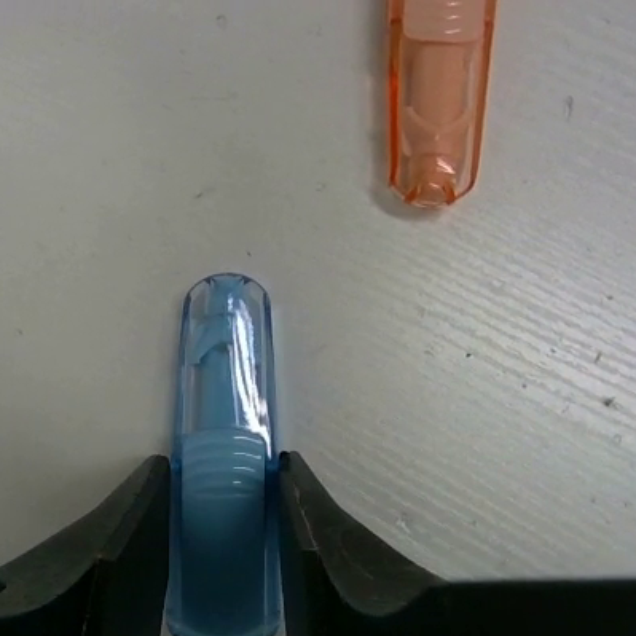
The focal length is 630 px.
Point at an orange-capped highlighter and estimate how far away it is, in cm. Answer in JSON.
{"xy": [442, 39], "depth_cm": 14.3}
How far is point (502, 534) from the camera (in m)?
0.149
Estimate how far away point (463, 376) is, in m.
0.151
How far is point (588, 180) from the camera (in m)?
0.152
